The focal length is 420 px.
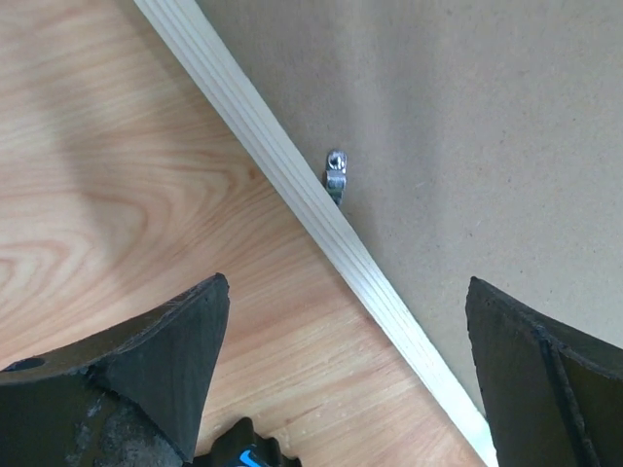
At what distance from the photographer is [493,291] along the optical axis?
0.123 metres

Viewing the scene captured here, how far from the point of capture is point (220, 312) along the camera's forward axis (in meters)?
0.142

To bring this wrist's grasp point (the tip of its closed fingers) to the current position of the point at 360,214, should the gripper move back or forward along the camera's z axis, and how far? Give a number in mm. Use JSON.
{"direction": "forward", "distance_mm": 34}

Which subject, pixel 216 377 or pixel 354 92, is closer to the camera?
pixel 354 92

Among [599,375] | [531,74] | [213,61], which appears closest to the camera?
[599,375]

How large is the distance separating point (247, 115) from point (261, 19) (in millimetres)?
34

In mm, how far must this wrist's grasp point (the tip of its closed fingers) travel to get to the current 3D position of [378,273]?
48

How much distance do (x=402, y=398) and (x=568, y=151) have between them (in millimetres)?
156

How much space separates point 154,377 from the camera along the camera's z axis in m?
0.094

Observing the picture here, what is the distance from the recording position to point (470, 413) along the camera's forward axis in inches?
9.43

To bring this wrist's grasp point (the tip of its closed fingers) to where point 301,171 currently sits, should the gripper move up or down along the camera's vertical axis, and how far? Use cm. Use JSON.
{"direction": "up", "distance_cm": 4.4}

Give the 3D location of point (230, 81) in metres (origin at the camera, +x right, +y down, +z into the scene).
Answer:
(-0.029, -0.055, 0.155)

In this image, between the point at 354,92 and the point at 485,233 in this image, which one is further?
the point at 485,233

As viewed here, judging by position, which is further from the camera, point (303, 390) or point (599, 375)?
point (303, 390)

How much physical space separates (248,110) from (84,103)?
5.5 centimetres

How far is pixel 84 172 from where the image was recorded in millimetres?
158

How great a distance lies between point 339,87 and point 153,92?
6.8 cm

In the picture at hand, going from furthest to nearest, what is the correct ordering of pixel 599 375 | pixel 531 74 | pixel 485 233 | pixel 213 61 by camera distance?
pixel 485 233 → pixel 531 74 → pixel 213 61 → pixel 599 375

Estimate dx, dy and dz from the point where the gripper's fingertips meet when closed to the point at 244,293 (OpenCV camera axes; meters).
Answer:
(-0.041, 0.007, 0.039)

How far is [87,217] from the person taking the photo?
0.535 ft

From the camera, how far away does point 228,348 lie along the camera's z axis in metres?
0.194

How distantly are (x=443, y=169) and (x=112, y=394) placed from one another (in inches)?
5.97

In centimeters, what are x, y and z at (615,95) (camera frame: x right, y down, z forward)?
(14.9, -6.8, 19.2)

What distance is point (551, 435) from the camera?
82 mm

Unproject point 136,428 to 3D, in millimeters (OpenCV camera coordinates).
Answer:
(-35, 39, 87)

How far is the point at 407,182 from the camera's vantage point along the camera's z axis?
0.594ft
